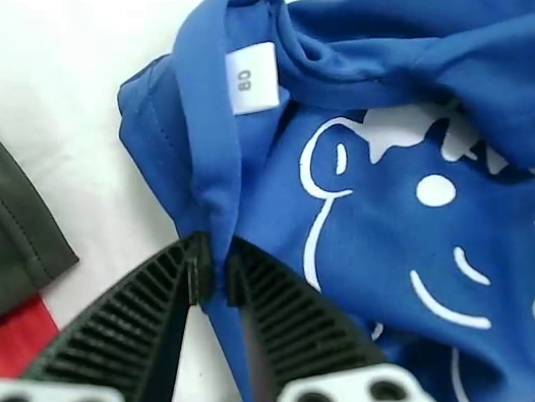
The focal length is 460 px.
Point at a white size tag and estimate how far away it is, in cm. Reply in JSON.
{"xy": [253, 77], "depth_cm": 14.2}
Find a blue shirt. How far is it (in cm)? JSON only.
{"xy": [373, 171], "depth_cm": 15.4}
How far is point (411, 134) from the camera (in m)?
0.15
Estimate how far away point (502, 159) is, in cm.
14.6
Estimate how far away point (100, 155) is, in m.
0.19
